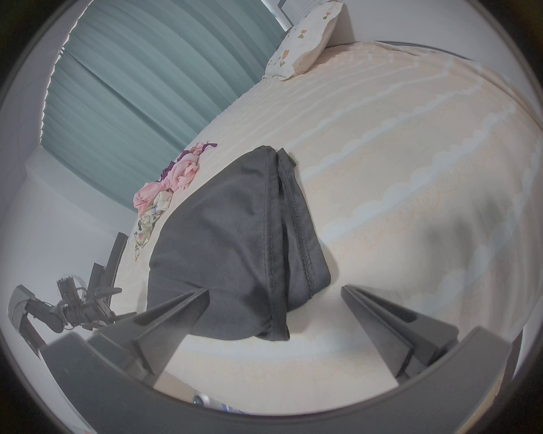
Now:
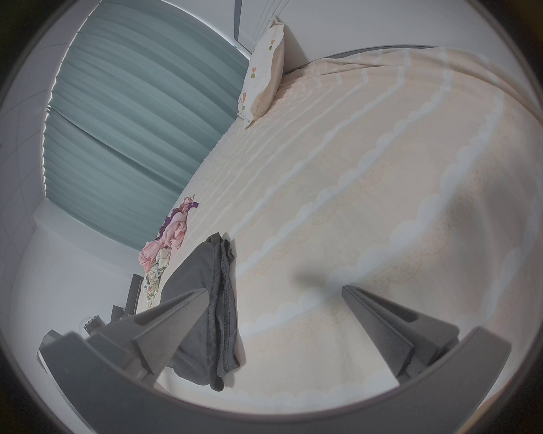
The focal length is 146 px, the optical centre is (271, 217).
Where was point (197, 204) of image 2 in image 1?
[215, 144]
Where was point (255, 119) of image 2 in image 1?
[295, 75]
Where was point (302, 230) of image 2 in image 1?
[388, 131]
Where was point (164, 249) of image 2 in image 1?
[165, 191]
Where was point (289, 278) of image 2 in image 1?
[388, 162]
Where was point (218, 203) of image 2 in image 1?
[253, 133]
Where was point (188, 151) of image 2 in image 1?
[200, 109]
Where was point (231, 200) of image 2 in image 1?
[276, 126]
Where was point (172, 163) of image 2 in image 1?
[180, 118]
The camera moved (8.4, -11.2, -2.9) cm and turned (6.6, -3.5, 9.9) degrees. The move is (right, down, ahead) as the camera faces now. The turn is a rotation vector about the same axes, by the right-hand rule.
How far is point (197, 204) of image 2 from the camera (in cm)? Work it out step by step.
Match in image 1: (215, 144)
Lens distortion: too large to triangulate
Depth ≈ 52.4 cm
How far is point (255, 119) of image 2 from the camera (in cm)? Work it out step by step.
Match in image 1: (295, 75)
Lens distortion: too large to triangulate
Depth ≈ 47.9 cm
